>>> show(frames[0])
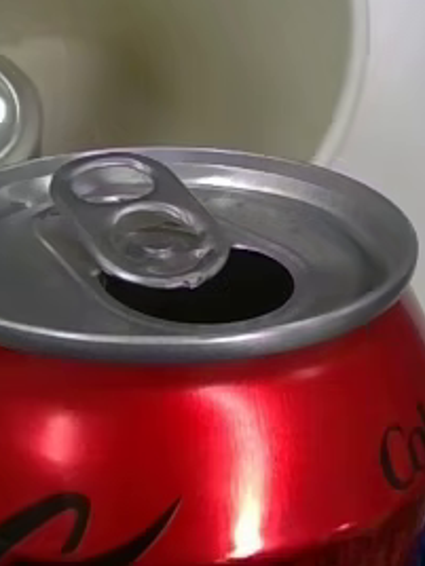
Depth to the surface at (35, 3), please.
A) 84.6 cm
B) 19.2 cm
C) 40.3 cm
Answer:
C
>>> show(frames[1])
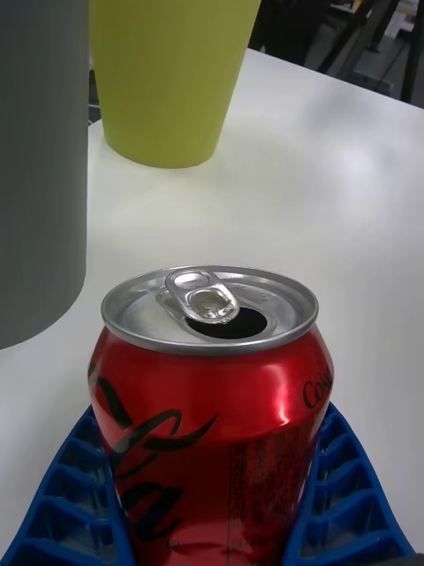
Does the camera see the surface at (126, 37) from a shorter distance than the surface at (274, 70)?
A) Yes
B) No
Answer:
A
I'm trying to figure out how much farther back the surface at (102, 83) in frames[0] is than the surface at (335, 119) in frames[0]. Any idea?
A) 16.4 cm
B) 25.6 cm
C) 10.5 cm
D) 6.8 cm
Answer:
A
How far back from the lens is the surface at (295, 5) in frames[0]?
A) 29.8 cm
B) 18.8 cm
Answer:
A
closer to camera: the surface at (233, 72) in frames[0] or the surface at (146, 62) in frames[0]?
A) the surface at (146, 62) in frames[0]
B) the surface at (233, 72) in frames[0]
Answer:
B
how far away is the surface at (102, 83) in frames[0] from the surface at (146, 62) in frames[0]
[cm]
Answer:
3.2 cm
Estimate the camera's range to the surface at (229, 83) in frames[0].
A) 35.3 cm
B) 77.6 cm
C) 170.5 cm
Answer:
A
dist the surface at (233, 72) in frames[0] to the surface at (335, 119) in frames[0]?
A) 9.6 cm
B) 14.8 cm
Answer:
A
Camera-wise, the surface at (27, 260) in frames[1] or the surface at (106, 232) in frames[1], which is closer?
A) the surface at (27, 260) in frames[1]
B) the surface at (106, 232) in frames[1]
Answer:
A
